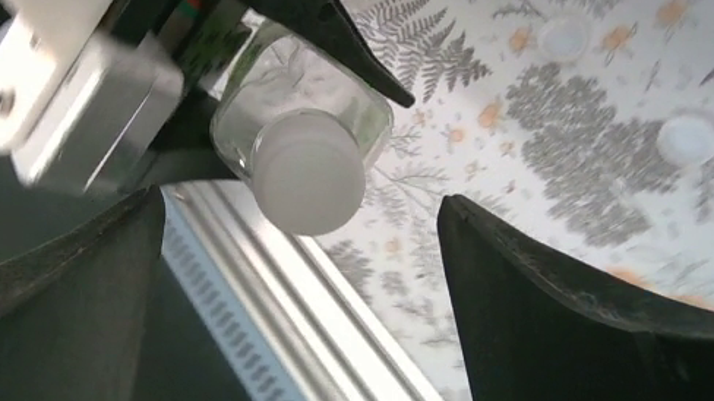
If the frosted white cap at x=309, y=174 were picked up and set down at the round white bottle cap at x=689, y=138, it would have traveled across the image to the right.
Along the camera's depth axis, the round white bottle cap at x=689, y=138 relative to the frosted white cap at x=309, y=174 is farther.
